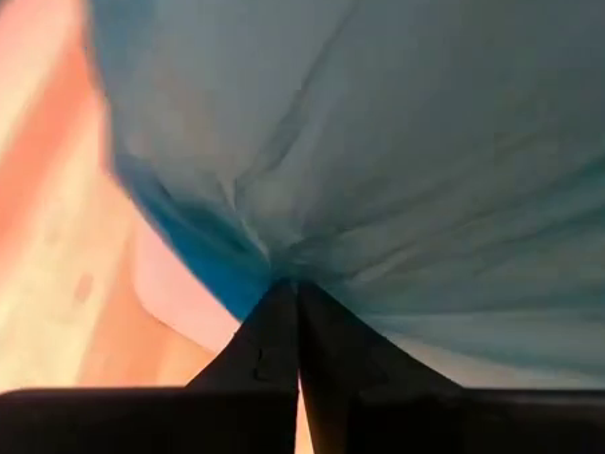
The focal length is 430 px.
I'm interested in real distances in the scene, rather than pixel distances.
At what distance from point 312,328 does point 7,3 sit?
0.329m

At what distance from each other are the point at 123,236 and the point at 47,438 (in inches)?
9.47

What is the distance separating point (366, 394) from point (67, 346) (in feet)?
0.711

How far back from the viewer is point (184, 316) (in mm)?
254

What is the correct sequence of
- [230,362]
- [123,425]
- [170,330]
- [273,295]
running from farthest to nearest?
[170,330]
[273,295]
[230,362]
[123,425]

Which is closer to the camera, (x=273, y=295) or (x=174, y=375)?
(x=273, y=295)

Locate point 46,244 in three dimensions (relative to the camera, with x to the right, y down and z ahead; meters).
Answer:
(-0.147, 0.010, 0.235)

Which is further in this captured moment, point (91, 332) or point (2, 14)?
point (2, 14)

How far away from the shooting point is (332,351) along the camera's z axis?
72 millimetres

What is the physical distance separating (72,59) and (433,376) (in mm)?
312

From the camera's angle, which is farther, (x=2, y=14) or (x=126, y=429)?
(x=2, y=14)

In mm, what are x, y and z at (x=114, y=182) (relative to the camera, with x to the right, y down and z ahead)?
(-120, -28, 265)

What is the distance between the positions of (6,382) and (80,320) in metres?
0.046

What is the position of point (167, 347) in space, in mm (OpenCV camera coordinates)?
(-78, 70, 245)

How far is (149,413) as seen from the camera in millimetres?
33

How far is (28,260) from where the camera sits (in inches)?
9.00

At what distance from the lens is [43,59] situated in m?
0.273

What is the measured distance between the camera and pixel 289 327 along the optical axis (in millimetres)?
78

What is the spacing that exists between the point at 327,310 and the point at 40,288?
8.08 inches

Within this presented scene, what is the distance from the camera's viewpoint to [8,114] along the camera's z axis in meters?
0.251

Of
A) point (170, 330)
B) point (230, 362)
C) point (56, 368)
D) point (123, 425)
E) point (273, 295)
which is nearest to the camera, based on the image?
point (123, 425)

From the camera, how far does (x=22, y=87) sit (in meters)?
0.261

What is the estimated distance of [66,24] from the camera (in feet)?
0.949
